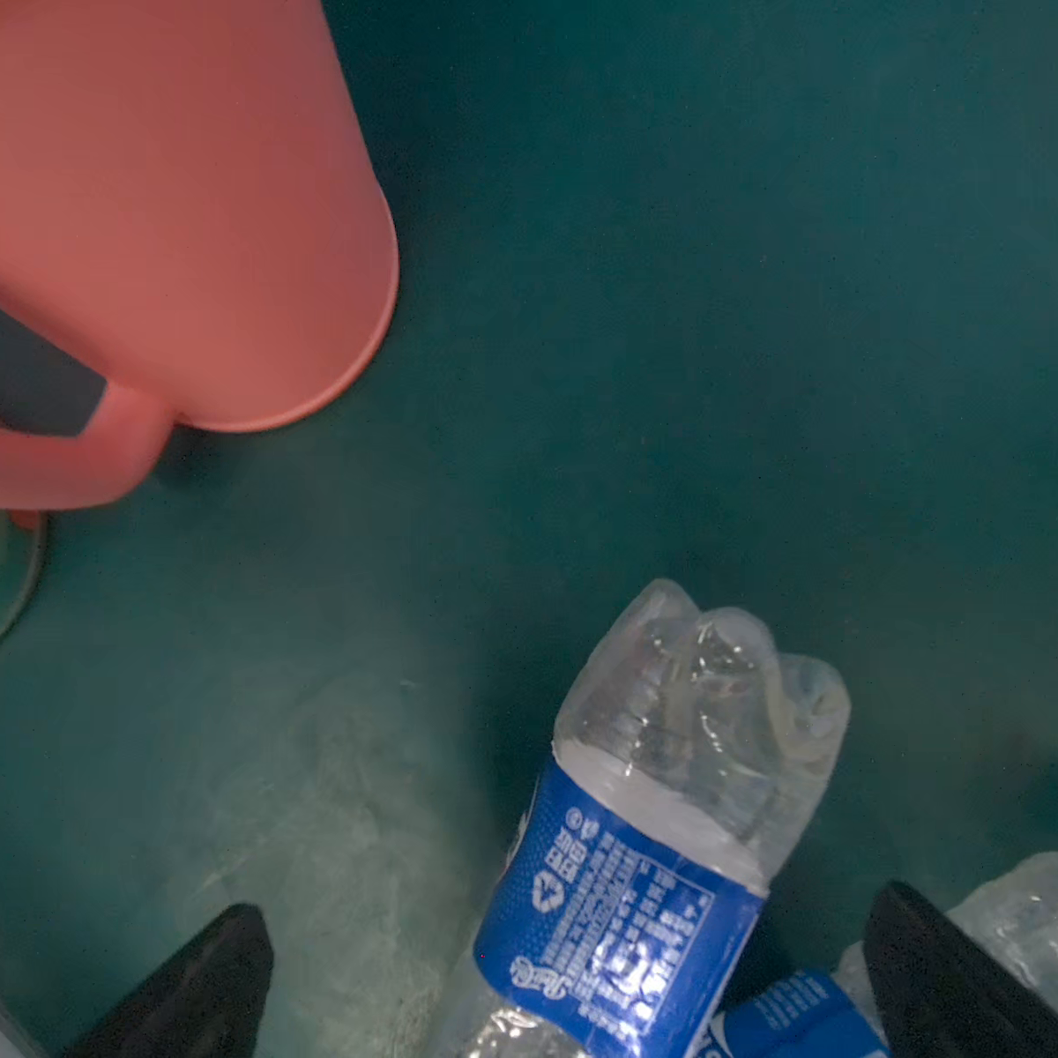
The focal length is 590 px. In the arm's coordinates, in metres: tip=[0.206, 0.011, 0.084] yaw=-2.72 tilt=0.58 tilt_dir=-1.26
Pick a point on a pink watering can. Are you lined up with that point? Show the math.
Pink watering can: pixel (114, 160)
Where the gripper would land: (540, 864)
Offset right in the picture: about -0.063 m
Offset up in the picture: about 0.104 m
Picture right, in the arm's axes = (cos(yaw), sin(yaw)) = (cos(-2.72), sin(-2.72)) = (-0.912, -0.409)
Picture up, in the arm's axes = (-sin(yaw), cos(yaw)) = (0.409, -0.912)
Move = offset right * picture right + offset up * picture up = -0.063 * (-0.912, -0.409) + 0.104 * (0.409, -0.912) = (0.100, -0.069) m
New position = tip + move = (0.206, 0.011) + (0.100, -0.069) = (0.306, -0.058) m
Length of the move = sqrt(0.100^2 + (-0.069)^2) = 0.121 m
Lined up (within 0.02 m)? 0.121 >= 0.02, so no
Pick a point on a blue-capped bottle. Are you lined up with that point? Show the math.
Blue-capped bottle: pixel (537, 994)
Where the gripper would land: (540, 864)
Offset right in the picture: about -0.001 m
Offset up in the picture: about -0.022 m
Picture right, in the arm's axes = (cos(yaw), sin(yaw)) = (cos(-2.72), sin(-2.72)) = (-0.912, -0.409)
Picture up, in the arm's axes = (-sin(yaw), cos(yaw)) = (0.409, -0.912)
Move = offset right * picture right + offset up * picture up = -0.001 * (-0.912, -0.409) + (-0.022) * (0.409, -0.912) = (-0.008, 0.020) m
New position = tip + move = (0.206, 0.011) + (-0.008, 0.020) = (0.198, 0.031) m
Length of the move = sqrt((-0.008)^2 + 0.020^2) = 0.022 m
Lined up (within 0.02 m)? 0.022 >= 0.02, so no
